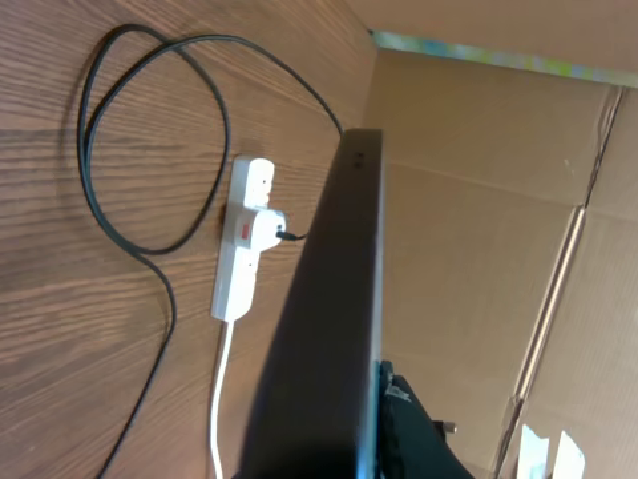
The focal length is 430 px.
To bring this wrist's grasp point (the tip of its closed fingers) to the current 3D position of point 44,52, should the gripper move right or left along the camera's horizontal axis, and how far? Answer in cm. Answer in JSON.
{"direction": "left", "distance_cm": 18.8}

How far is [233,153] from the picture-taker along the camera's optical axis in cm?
51.4

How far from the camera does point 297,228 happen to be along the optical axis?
0.727 m

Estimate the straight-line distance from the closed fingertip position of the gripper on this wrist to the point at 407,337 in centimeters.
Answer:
81.8

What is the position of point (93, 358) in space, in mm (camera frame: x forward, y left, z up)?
(408, 202, -107)

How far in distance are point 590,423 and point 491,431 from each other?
18.3cm

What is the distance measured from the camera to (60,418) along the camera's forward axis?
39.2cm

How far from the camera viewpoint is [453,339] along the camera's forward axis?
0.839 meters

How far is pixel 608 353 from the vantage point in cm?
73.3

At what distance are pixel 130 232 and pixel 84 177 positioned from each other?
73 mm

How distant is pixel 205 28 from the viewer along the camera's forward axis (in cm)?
42.2

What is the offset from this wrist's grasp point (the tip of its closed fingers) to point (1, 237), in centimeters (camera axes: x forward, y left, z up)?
(21.4, 22.0, 3.5)

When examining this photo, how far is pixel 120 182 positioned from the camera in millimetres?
383

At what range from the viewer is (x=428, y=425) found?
68 millimetres

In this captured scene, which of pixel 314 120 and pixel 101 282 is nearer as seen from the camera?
pixel 101 282

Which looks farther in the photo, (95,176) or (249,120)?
(249,120)

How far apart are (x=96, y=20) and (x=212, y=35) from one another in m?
0.122

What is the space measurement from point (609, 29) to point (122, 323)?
70.6cm

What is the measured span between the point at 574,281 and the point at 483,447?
378mm

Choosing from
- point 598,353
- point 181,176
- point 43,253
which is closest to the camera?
point 43,253

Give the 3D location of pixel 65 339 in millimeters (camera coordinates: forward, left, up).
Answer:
(376, 208, -83)

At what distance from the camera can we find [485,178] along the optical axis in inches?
31.28

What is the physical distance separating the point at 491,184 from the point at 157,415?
0.658 meters

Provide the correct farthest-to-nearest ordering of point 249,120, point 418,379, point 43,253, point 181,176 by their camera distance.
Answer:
1. point 418,379
2. point 249,120
3. point 181,176
4. point 43,253

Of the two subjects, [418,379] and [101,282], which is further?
[418,379]

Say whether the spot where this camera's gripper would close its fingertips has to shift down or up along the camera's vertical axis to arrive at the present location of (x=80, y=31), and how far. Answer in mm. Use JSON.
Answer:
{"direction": "up", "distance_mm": 180}

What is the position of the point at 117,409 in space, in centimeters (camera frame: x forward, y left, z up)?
(45.4, 20.2, -17.1)
